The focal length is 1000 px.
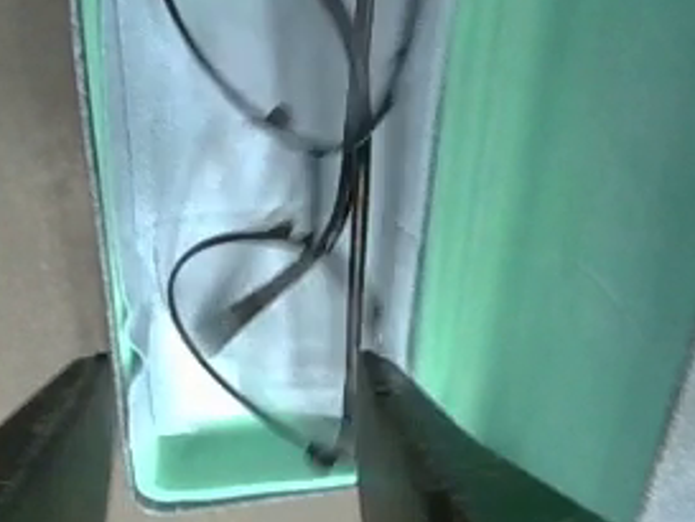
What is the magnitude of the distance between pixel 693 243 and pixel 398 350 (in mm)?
83

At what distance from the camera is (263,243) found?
18.5 centimetres

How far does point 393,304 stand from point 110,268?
2.16 inches

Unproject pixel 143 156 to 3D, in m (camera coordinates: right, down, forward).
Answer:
(-0.035, -0.018, 0.169)

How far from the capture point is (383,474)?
0.122m

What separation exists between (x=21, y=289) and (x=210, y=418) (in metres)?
0.050

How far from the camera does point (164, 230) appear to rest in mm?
179

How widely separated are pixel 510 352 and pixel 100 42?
0.094m

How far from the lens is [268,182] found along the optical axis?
0.178 meters

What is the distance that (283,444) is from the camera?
0.219 metres

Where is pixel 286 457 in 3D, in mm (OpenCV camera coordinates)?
(-14, 43, 219)

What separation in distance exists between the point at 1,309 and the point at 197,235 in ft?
0.151

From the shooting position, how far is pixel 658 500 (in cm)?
13.8

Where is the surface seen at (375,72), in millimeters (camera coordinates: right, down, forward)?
(4, -31, 167)

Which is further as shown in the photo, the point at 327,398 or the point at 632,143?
the point at 327,398

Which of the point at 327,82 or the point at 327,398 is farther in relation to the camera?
the point at 327,398

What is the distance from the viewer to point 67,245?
0.189m

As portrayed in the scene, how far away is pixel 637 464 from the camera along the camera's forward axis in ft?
0.468

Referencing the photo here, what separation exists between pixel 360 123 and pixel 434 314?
4.3cm

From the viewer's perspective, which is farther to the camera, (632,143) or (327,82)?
(327,82)

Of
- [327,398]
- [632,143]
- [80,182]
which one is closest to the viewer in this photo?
[632,143]

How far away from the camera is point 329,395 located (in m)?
0.210

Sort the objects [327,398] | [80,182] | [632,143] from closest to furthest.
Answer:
[632,143], [80,182], [327,398]
